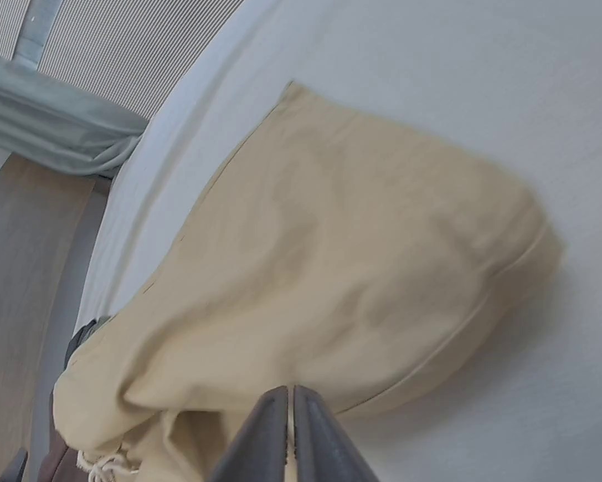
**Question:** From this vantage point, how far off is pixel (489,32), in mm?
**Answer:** 113 mm, roughly.

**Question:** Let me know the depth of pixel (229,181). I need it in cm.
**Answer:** Roughly 23.8 cm.

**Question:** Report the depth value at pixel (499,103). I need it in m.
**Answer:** The camera is 0.102 m from pixel (499,103).

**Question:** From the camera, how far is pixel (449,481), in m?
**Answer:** Estimated at 0.072 m.

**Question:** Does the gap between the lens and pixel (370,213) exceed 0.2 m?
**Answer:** no

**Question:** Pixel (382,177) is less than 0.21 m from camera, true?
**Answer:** yes

